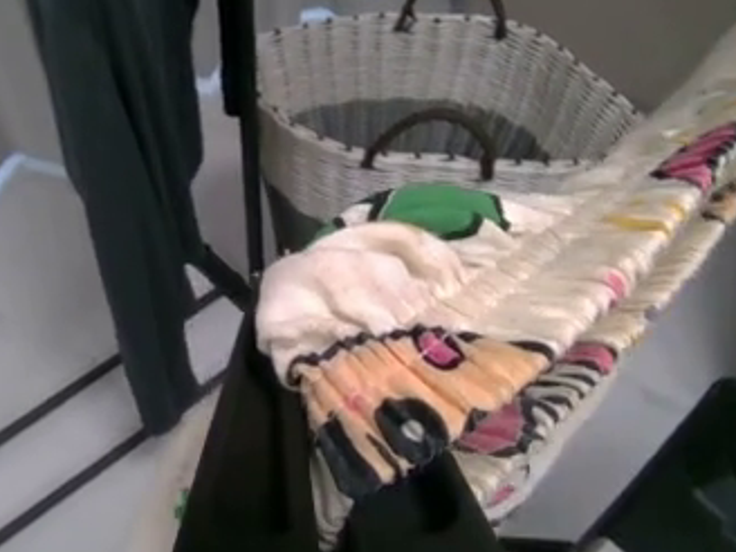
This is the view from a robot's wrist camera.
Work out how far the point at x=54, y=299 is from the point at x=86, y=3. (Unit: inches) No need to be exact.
They're about 33 inches apart.
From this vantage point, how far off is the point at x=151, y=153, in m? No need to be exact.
It's 0.64 metres away.
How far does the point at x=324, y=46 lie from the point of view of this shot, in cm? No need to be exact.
Close to 105 centimetres.
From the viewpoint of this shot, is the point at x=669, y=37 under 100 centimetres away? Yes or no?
No
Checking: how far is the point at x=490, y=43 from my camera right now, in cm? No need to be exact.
Maybe 106 centimetres.
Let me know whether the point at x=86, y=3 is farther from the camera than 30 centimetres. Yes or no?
Yes
